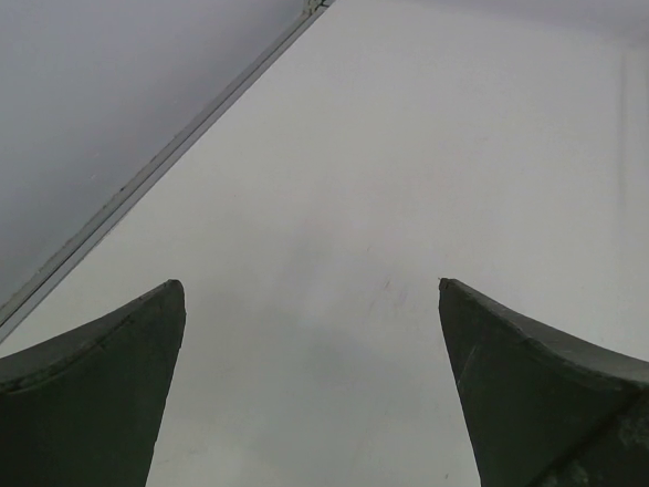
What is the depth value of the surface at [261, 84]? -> 43.3 cm.
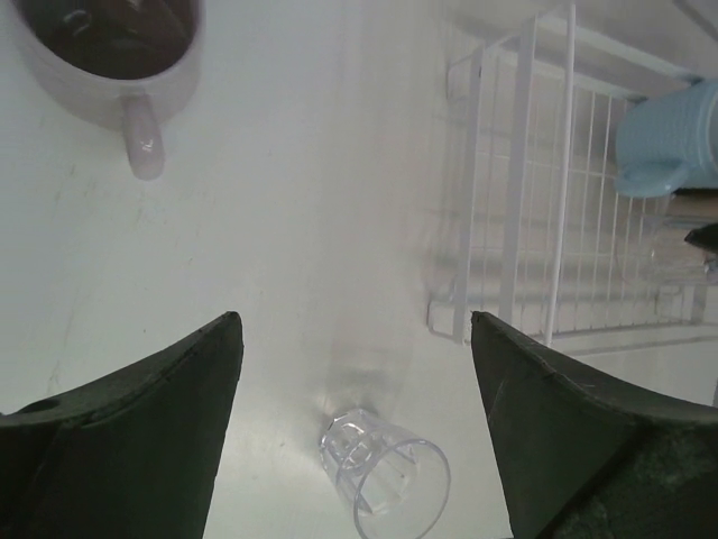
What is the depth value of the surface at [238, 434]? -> 34.5 cm.
